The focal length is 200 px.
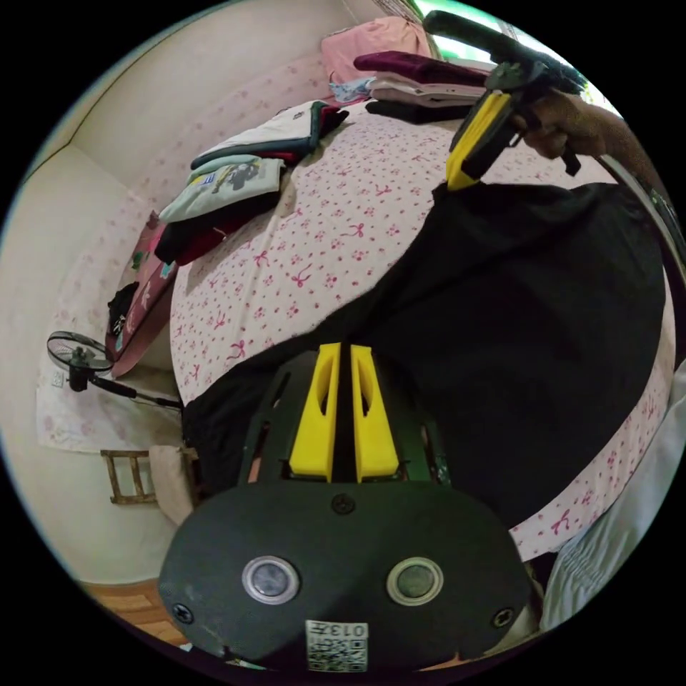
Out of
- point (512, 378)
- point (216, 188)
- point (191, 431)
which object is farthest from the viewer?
point (216, 188)

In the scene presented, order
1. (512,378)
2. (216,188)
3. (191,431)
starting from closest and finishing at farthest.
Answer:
(512,378) < (191,431) < (216,188)

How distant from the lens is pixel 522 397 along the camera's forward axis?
13.6 centimetres

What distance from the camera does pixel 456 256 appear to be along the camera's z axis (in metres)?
0.183

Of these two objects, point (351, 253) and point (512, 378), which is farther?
point (351, 253)

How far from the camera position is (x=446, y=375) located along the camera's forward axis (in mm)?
172

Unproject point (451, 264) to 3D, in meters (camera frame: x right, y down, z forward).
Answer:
(0.113, -0.089, 0.184)

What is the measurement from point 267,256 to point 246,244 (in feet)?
0.305

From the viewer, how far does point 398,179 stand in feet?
0.878

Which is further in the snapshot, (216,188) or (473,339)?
(216,188)

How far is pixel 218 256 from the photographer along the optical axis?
38.1cm

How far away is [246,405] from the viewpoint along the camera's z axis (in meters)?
0.196

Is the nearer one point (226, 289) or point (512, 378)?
point (512, 378)

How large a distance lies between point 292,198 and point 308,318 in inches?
11.76

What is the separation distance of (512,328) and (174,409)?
1.836 m

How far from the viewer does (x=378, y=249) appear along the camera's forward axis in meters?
0.241

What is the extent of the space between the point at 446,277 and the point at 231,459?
0.305m

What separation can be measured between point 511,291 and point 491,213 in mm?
106

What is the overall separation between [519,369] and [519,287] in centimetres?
8.4

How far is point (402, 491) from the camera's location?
0.159 feet

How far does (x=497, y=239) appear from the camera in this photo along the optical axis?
0.165 metres

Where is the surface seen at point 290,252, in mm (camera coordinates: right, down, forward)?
(-87, -153, 294)

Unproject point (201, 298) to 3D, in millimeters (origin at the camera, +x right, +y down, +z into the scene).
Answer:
(-306, -107, 359)
